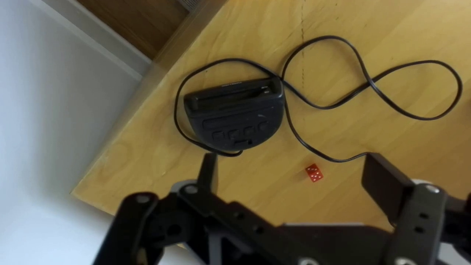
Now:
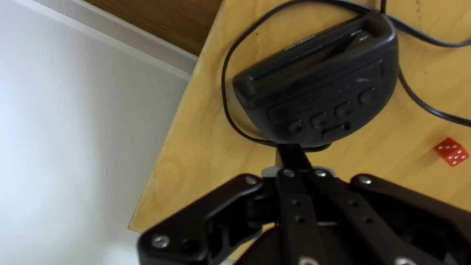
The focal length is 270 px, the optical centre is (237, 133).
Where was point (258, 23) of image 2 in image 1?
[208, 65]
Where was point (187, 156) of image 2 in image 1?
[137, 143]
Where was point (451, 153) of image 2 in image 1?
[313, 173]
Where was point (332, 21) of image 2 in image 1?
[253, 76]
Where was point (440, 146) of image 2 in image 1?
[308, 168]
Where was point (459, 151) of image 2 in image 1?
[317, 173]
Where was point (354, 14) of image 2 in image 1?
[266, 76]
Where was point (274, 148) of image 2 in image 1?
[203, 150]
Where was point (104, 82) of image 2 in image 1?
[55, 63]
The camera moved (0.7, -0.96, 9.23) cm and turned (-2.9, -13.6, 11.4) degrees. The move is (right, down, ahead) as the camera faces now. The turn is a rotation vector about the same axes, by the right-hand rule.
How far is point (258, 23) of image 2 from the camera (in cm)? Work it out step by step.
Same point in image 1: (208, 65)
Lens distortion: small
With the camera's turn undone = (208, 65) rotated by (2.9, 13.6, -11.4) degrees = (258, 51)
Shift in y = 51 - 23 = 28 px
Pixels from centre = 51 - 133 = -82 px
Depth = (focal length * move down - pixels from centre * move ahead) / shift = (270 * (-0.96) - (-82) * 9.23) / 28 = (-259.2 - (-756.86)) / 28 = 497.66 / 28 = 17.8 cm
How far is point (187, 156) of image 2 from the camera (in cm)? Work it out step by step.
Same point in image 1: (137, 143)
Lens distortion: small
With the camera's turn undone = (137, 143) rotated by (2.9, 13.6, -11.4) degrees = (207, 141)
Shift in x = 207 - 187 = 20 px
Pixels from centre = 207 - 237 = -30 px
Depth = (focal length * move right - pixels from centre * move ahead) / shift = (270 * 0.7 - (-30) * 9.23) / 20 = (189 - (-276.9)) / 20 = 465.9 / 20 = 23.3 cm
